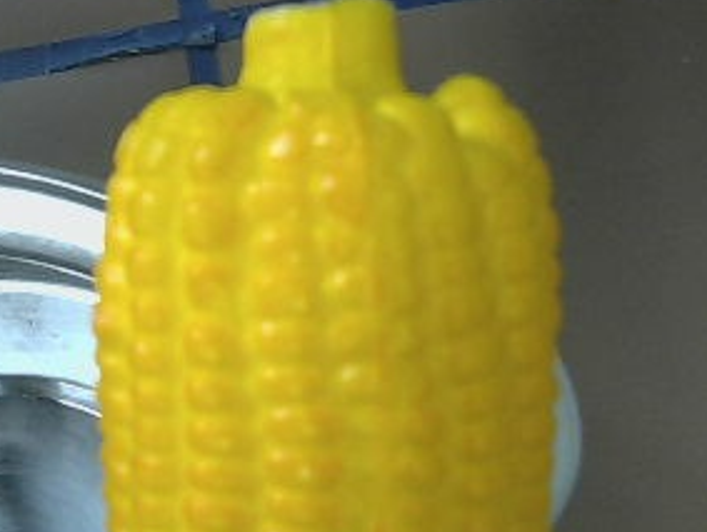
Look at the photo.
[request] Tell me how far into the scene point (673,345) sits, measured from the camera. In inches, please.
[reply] Roughly 14.8 inches from the viewpoint.
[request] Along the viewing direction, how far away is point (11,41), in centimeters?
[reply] It's 36.4 centimeters away.
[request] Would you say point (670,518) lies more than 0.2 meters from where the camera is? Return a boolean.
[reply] True
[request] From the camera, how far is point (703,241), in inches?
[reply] Looks like 14.9 inches.
